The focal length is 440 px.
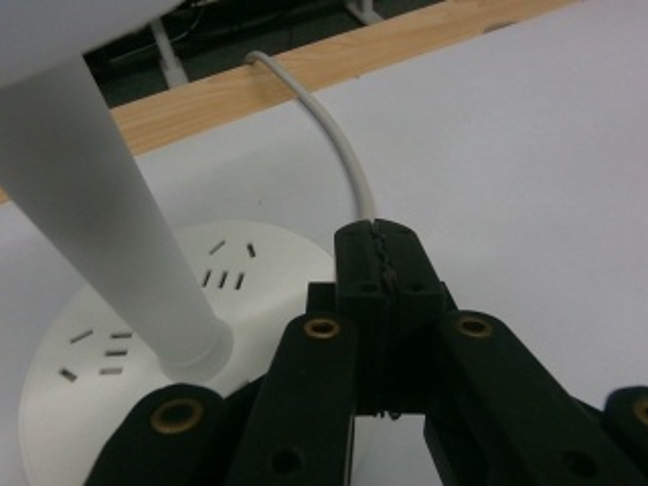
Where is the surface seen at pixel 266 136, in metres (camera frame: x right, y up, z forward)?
(-0.034, 0.063, 0.261)

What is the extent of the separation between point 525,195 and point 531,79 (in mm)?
104

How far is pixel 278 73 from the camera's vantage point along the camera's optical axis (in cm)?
29.6

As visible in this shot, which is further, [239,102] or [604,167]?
[239,102]

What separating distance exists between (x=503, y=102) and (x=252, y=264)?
0.191 metres

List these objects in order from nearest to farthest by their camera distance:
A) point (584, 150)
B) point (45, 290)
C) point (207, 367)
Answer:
point (207, 367) < point (45, 290) < point (584, 150)

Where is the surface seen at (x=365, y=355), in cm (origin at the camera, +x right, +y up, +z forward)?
(0.7, -2.0, 7.6)

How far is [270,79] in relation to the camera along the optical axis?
33.2 centimetres

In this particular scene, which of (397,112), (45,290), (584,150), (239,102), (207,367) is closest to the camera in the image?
(207,367)

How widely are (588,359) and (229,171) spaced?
191 millimetres

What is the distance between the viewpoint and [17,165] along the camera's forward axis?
0.239 feet

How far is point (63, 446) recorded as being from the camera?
0.129 m

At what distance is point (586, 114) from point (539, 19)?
0.115m

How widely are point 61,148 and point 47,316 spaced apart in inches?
6.01

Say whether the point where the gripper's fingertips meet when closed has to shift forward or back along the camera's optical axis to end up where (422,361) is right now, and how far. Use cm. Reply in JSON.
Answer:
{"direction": "back", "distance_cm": 3.6}

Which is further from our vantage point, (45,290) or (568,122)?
(568,122)

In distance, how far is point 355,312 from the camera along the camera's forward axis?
0.250ft

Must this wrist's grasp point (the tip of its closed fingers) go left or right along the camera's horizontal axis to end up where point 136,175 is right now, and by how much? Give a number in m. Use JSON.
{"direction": "left", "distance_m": 0.050}

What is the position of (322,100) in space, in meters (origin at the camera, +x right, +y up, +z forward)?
(0.000, 0.091, 0.280)

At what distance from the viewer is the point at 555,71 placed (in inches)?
10.92

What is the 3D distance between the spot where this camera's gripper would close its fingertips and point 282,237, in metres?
0.065

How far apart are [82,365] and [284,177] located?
0.133m

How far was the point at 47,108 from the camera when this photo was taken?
0.069 metres

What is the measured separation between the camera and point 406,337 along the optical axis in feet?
0.252

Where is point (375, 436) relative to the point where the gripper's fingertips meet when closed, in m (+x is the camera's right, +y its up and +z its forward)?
(0.007, -0.059, 0.038)

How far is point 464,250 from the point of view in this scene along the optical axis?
197mm
